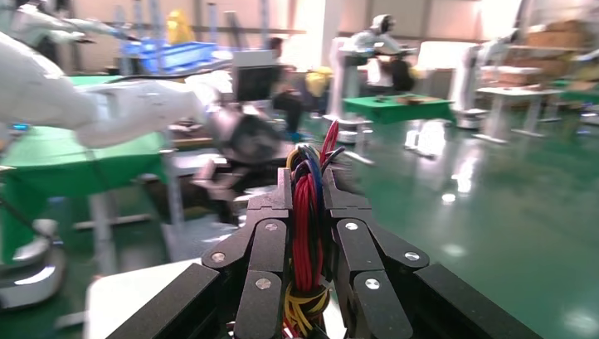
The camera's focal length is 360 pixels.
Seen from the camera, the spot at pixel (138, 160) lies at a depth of 1.45 meters.
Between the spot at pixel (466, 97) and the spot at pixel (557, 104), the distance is 1.80 meters.
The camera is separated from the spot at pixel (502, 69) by 4.73 meters.
